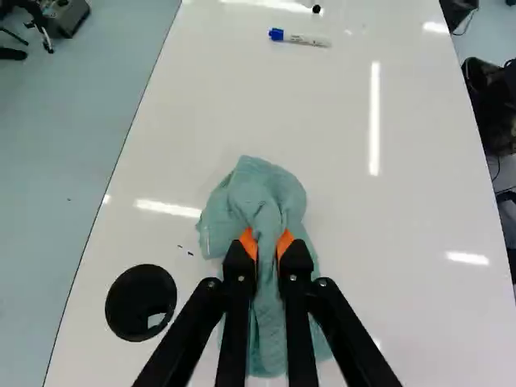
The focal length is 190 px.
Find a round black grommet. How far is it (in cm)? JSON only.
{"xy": [142, 296], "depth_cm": 24.5}
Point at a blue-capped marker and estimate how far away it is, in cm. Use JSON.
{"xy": [278, 35], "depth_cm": 37.5}
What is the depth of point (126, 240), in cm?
26.7
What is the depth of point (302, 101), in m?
0.340
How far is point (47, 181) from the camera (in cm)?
109.7
